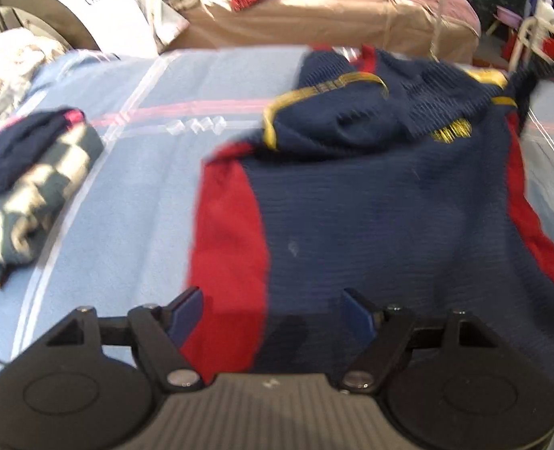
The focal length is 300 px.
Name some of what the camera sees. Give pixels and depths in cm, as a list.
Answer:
- navy striped shirt (387, 211): 21.8 cm
- blue striped bed sheet (126, 223): 23.9 cm
- white machine (78, 14): 50.1 cm

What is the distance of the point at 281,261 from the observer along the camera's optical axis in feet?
0.687

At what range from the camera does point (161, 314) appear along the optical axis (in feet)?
0.328

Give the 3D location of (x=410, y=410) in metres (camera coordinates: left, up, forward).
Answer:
(-0.028, -0.039, 0.049)

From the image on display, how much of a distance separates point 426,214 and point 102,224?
278 mm

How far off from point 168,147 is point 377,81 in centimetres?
25.3

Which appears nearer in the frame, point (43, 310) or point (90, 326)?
point (90, 326)

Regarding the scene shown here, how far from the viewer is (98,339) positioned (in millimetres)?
71

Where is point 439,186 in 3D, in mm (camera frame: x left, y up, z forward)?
(-142, 33, 231)

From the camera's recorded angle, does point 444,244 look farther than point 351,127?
No

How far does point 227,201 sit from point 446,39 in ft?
3.834

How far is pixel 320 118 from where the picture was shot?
26.3cm

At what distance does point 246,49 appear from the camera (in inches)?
17.01

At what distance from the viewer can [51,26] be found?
498mm

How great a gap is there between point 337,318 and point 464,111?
0.257 m

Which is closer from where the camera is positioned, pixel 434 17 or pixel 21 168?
pixel 21 168

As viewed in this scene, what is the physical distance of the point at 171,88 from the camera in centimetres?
37.1

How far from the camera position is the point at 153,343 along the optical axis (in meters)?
0.072
